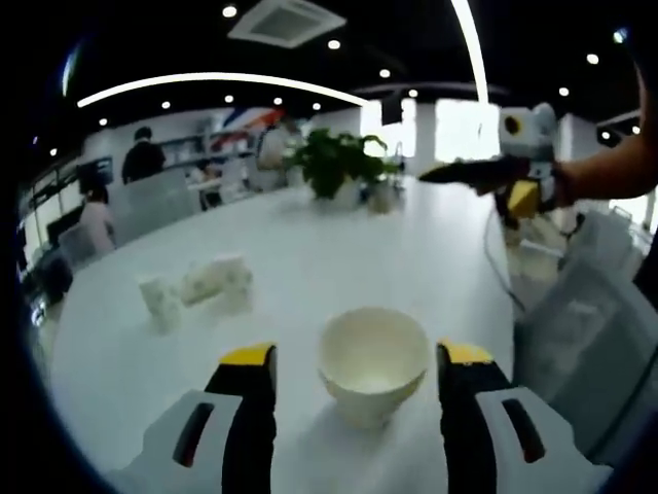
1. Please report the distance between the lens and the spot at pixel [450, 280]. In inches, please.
Approximately 14.5 inches.
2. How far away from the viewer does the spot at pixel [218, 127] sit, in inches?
Approximately 152.2 inches.
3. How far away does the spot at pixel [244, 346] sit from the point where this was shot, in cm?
Approximately 23.6 centimetres.
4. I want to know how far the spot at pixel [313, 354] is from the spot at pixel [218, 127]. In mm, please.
Approximately 5686 millimetres.
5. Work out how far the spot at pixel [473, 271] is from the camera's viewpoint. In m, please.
Approximately 0.392 metres.
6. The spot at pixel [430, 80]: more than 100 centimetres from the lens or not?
Yes.
